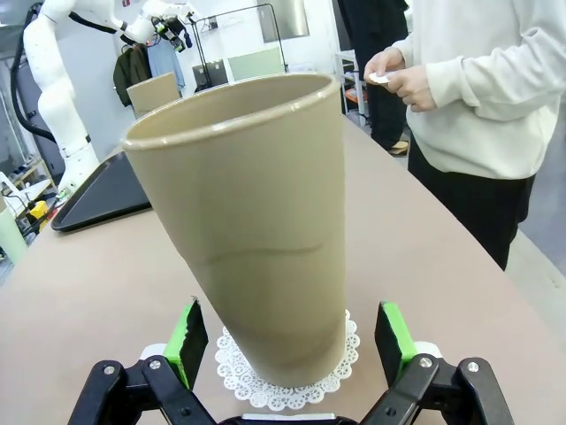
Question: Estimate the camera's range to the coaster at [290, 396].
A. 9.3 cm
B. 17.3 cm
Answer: B

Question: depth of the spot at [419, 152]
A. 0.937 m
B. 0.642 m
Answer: B

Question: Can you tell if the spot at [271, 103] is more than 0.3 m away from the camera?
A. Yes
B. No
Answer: B

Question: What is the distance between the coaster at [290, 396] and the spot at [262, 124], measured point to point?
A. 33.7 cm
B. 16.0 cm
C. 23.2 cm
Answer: B

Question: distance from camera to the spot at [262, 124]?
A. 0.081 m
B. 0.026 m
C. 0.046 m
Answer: A

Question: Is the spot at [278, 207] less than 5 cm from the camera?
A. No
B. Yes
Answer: A

